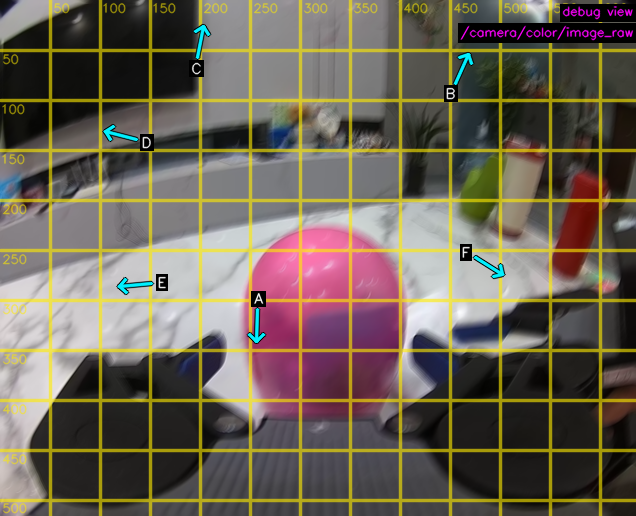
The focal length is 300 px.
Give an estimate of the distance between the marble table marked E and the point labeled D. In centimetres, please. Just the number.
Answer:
139.7
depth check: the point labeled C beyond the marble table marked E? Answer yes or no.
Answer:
yes
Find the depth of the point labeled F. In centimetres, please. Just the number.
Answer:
39.0
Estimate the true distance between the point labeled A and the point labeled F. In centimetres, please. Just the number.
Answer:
40.6
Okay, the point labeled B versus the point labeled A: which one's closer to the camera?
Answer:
point labeled A
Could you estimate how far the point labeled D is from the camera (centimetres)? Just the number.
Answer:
115.5
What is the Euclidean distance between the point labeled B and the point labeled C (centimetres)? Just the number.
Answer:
195.8
